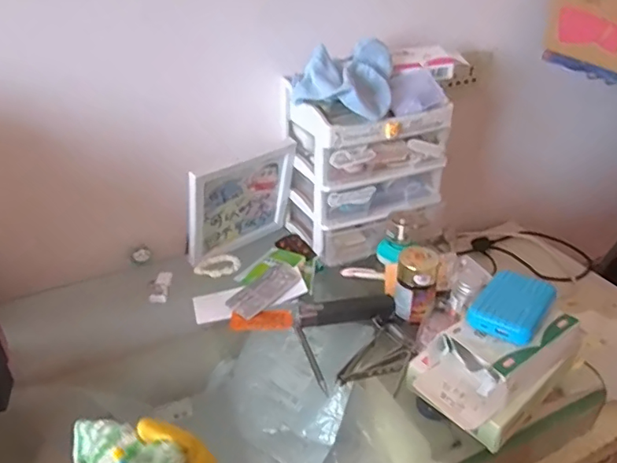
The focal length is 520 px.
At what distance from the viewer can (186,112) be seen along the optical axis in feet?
2.766

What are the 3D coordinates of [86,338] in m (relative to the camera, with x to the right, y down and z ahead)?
(-0.343, 0.166, 0.815)

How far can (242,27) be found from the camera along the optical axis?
32.40 inches

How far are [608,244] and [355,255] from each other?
78.7cm

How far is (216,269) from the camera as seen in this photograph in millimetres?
766

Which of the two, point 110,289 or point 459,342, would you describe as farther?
point 110,289

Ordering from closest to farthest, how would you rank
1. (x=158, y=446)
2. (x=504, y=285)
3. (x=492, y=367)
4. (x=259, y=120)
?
1. (x=158, y=446)
2. (x=492, y=367)
3. (x=504, y=285)
4. (x=259, y=120)

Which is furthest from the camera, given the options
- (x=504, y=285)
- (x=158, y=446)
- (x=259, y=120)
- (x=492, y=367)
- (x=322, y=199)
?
(x=259, y=120)

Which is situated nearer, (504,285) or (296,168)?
(504,285)

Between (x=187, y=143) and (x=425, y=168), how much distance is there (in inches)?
14.99

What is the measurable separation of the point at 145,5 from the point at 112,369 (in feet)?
1.798

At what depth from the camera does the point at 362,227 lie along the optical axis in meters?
0.769

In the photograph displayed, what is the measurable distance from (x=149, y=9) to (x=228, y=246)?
0.348m

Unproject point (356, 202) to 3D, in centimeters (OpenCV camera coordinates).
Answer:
(6.8, -4.1, 74.7)

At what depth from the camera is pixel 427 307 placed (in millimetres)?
659

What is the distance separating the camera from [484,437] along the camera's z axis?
20.21 inches

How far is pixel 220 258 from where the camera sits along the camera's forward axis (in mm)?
787

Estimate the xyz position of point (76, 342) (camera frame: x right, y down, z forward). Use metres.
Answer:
(-0.356, 0.170, 0.809)

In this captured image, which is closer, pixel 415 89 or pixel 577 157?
pixel 415 89

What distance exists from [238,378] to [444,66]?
595 millimetres

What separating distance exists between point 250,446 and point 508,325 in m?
0.478

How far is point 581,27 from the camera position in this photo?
0.802m

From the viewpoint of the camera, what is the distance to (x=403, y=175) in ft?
2.559
